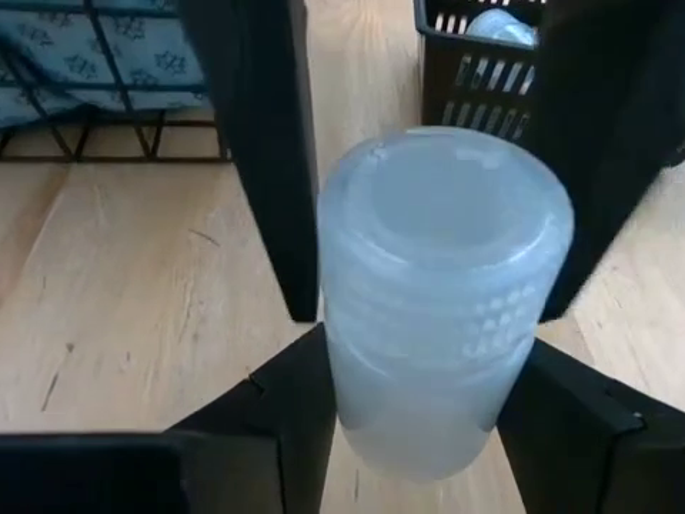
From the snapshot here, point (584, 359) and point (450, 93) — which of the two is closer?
point (584, 359)

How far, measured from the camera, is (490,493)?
12.0cm

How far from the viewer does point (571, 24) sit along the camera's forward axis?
7.4 centimetres

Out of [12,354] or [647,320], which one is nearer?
[12,354]

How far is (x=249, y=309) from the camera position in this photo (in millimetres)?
151

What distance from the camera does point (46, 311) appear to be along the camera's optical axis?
0.472 ft

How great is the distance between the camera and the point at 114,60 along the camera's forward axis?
144 millimetres

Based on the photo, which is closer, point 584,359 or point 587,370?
point 587,370

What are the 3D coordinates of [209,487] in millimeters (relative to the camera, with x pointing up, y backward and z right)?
(-20, -39, -11)

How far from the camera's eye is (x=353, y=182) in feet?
0.206

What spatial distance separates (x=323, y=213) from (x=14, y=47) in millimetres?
138

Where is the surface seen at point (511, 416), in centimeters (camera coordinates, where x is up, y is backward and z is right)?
(-3.0, -8.6, 3.2)

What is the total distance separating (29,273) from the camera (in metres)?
0.152

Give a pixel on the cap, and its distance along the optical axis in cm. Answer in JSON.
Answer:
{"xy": [437, 314], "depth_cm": 5.6}

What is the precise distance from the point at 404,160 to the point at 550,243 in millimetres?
22

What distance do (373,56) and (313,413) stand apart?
24.1 centimetres

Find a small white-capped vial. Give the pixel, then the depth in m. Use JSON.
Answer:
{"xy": [441, 287], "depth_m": 0.054}

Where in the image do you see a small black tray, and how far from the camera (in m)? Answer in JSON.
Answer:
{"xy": [477, 86], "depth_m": 0.192}

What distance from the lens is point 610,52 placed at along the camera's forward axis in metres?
0.064

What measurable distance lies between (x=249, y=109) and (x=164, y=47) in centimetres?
10.1
